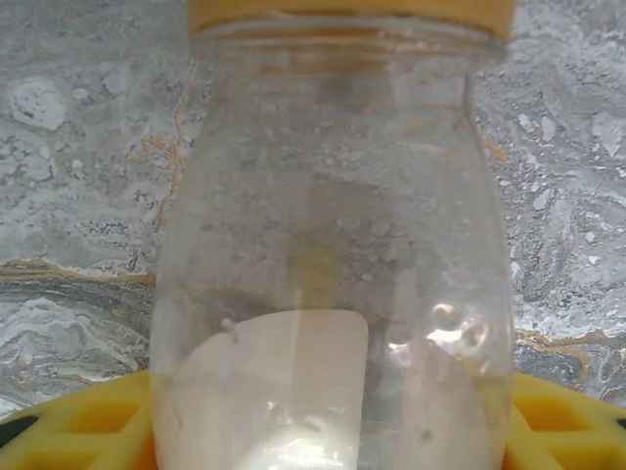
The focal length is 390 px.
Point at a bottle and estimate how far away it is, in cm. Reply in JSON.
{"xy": [335, 175], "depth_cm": 8.0}
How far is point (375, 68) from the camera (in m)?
0.076
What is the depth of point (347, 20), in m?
0.070
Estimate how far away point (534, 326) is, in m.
0.105
